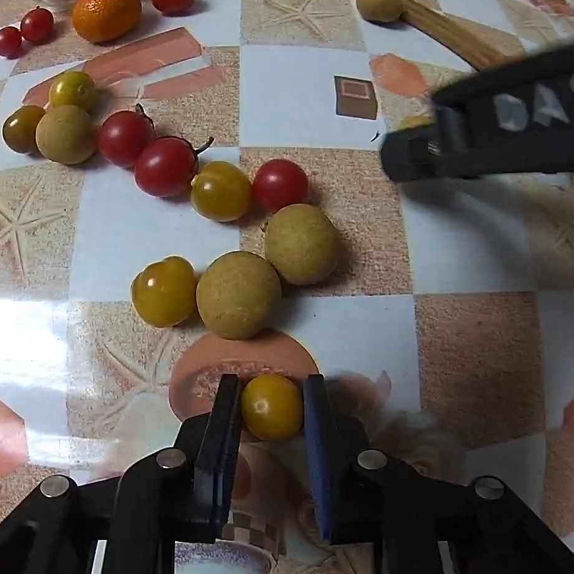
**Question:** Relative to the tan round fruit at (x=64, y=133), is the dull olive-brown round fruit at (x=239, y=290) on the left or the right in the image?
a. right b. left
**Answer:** a

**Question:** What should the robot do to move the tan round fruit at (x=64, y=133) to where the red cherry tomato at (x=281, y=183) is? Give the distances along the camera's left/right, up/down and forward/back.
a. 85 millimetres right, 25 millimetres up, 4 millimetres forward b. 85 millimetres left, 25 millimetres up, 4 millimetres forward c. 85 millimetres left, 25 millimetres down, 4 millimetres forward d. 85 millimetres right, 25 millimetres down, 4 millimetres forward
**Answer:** d

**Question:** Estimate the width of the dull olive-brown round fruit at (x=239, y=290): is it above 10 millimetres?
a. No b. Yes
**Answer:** b

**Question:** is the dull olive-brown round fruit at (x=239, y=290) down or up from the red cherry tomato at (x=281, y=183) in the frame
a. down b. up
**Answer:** a

